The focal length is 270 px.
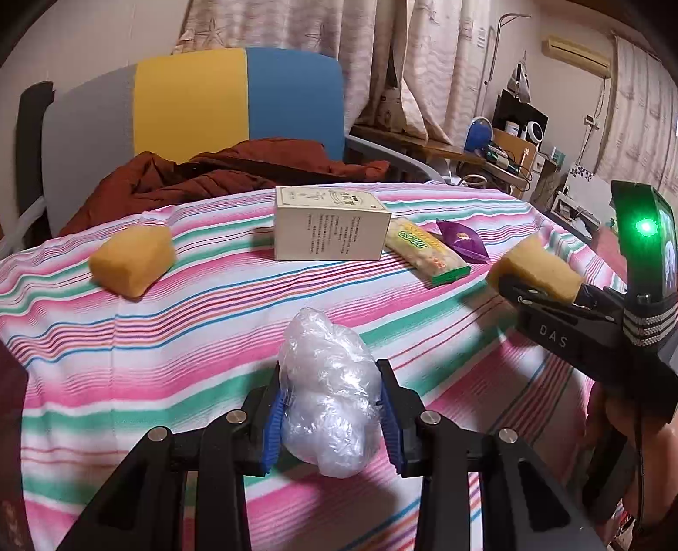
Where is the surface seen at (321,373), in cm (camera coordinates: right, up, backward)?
(-0.6, -3.5, -9.2)

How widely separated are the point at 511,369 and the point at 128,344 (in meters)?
0.27

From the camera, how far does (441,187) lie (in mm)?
513

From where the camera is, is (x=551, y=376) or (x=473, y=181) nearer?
(x=551, y=376)

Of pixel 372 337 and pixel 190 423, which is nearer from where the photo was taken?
pixel 190 423

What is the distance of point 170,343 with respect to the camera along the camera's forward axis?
14.2 cm

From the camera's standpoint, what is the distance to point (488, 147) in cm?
151.5

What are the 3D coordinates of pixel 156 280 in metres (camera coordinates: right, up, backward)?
(-0.151, -0.001, -0.186)

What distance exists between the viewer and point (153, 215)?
0.914 feet

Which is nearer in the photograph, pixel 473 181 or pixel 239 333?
pixel 239 333

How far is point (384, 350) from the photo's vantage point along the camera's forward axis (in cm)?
16.1

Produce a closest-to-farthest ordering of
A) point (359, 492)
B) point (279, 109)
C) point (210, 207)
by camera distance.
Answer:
point (359, 492)
point (210, 207)
point (279, 109)

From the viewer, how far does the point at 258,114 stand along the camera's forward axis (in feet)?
2.41

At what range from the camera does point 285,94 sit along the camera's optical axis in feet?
2.46

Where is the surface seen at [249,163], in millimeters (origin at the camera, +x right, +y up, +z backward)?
(-159, 204, -433)

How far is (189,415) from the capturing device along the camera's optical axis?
4.27 inches

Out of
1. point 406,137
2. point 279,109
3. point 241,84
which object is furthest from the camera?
point 406,137

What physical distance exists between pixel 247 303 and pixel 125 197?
0.38 metres

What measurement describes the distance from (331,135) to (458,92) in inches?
38.05

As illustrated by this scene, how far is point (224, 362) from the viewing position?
0.14 metres

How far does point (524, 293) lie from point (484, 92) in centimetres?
210.9

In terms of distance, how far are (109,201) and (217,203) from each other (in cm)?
24.3

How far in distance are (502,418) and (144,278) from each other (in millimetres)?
265
